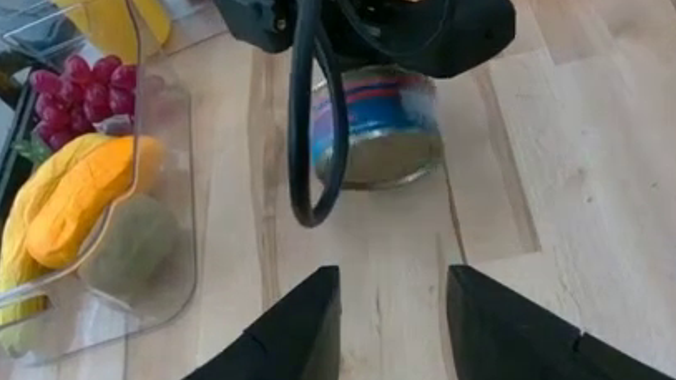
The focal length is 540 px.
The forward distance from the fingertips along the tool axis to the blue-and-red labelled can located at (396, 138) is 188 millimeters.
